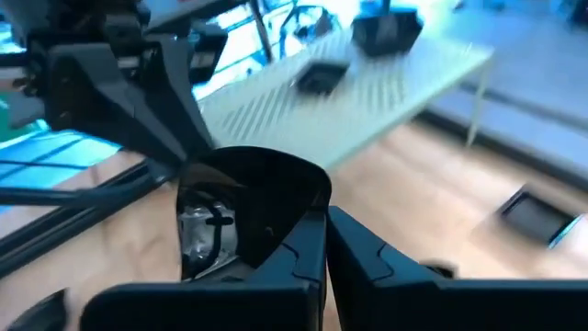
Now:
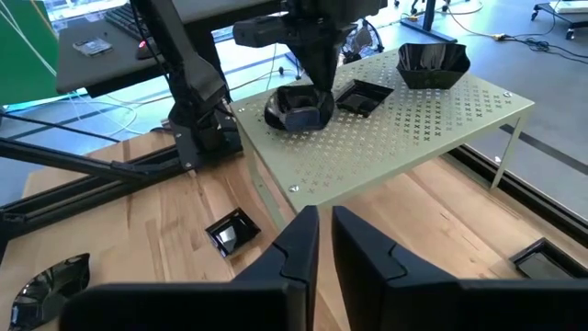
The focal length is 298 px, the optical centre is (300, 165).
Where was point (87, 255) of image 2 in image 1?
[65, 290]
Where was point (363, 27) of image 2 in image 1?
[322, 16]
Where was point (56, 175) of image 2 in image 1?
[24, 212]
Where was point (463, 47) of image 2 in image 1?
[414, 13]
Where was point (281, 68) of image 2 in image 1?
[249, 69]
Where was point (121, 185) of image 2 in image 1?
[93, 211]
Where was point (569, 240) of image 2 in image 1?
[549, 183]
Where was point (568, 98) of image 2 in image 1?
[531, 52]
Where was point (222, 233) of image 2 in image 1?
hidden
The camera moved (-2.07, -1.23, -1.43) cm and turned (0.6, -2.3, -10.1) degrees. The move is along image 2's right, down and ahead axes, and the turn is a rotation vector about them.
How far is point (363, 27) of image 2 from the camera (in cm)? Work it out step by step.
Same point in image 1: (322, 16)
Lens distortion: small
Without the rotation = (322, 16) rotated by (-0.6, 2.3, 10.1) degrees = (359, 26)
Parallax in x = 359 − 363 = -4 px, too small to triangulate
Depth by eye ≈ 205.7 cm
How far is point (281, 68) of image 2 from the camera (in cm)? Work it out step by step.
Same point in image 1: (249, 69)
Lens distortion: small
Without the rotation = (249, 69) rotated by (-0.6, 2.3, 10.1) degrees = (278, 67)
Parallax in x = 278 − 281 = -3 px, too small to triangulate
Depth by eye ≈ 280.9 cm
